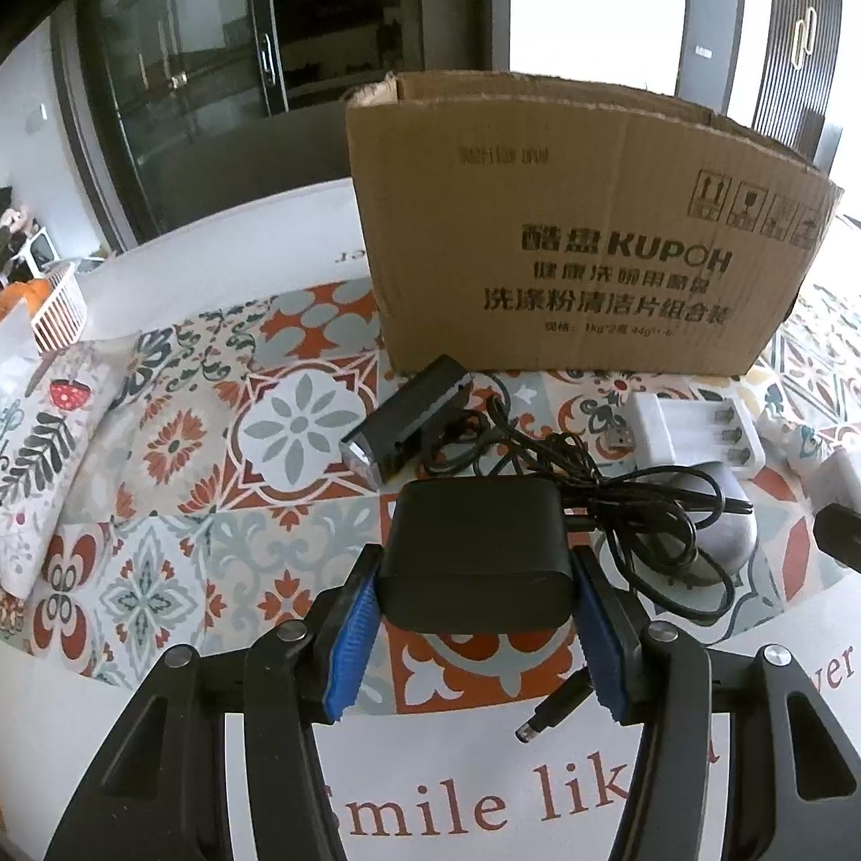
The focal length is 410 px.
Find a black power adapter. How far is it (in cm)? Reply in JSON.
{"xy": [475, 551], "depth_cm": 9.9}
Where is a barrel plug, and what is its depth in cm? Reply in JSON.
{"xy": [550, 711], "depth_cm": 9.9}
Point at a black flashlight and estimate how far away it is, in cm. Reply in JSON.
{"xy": [407, 424], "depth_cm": 18.1}
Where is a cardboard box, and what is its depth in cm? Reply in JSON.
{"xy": [580, 253], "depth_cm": 16.8}
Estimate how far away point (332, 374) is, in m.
0.235
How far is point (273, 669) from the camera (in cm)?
6.2
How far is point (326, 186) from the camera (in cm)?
43.9
